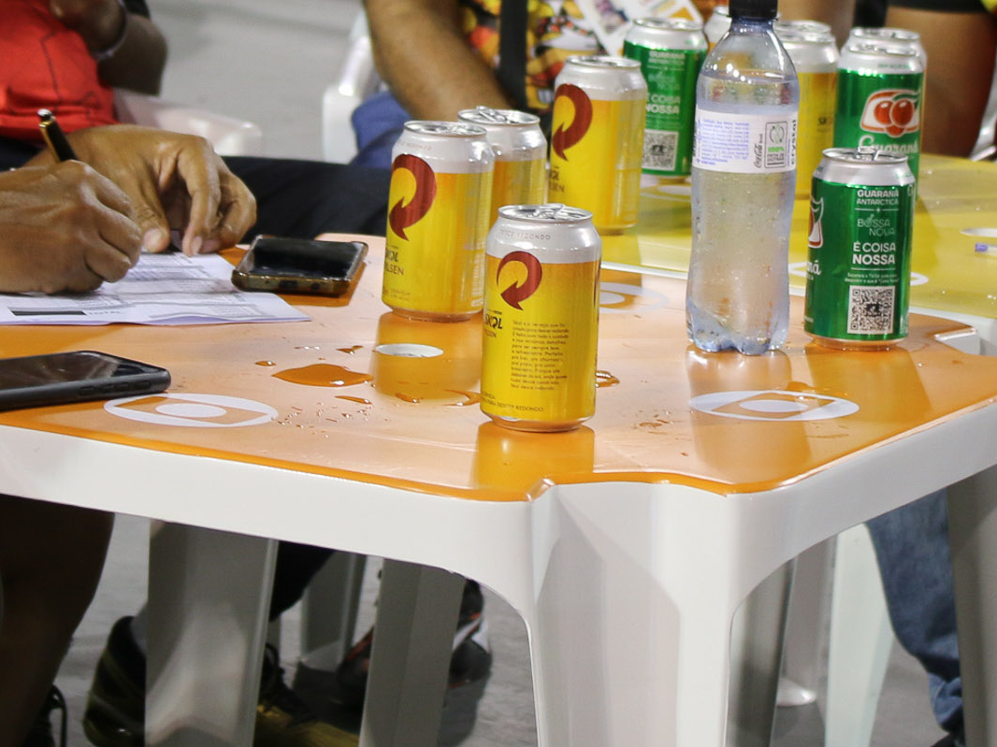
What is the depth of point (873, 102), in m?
2.373
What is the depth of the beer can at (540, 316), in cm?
177.0
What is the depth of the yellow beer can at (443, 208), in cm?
210.4
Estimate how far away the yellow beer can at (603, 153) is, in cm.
242.4
